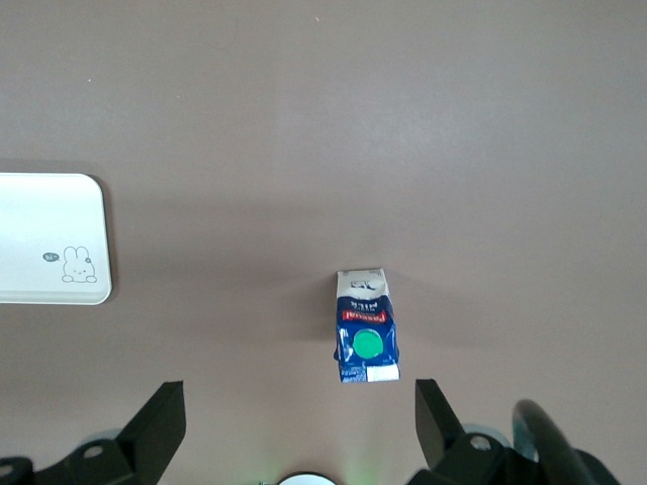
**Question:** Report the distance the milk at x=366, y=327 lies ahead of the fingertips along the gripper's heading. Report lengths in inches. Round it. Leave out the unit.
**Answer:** 11

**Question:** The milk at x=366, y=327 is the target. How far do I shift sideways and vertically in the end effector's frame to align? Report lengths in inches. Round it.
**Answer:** right 2, down 3

